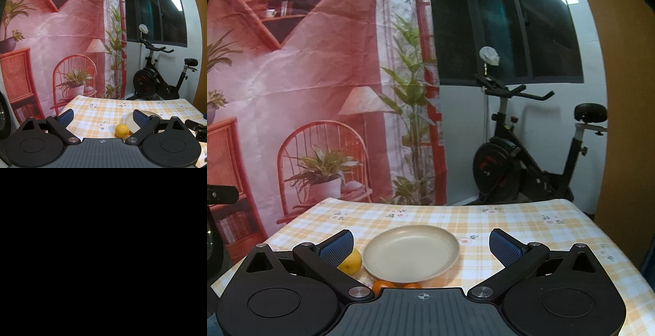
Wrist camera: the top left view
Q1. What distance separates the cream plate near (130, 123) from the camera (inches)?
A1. Roughly 17.3 inches.

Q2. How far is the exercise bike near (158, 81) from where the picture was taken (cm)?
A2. Roughly 139.2 centimeters.

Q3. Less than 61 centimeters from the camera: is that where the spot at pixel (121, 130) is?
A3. Yes.

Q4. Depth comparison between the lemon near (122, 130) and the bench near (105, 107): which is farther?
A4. The bench.

